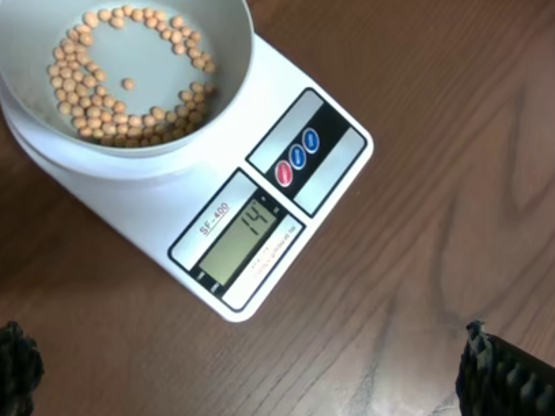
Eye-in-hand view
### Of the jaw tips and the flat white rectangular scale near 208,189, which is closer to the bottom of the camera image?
the jaw tips

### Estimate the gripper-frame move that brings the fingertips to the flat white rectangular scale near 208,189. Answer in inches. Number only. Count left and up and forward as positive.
1.0, -1.4, 6.6

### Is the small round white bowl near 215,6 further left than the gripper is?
yes

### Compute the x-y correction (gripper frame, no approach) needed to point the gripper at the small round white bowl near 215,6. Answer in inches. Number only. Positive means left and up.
0.8, 2.5

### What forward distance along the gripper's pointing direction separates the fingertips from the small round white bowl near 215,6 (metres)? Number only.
0.190

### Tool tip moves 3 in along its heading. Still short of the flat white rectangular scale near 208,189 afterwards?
yes

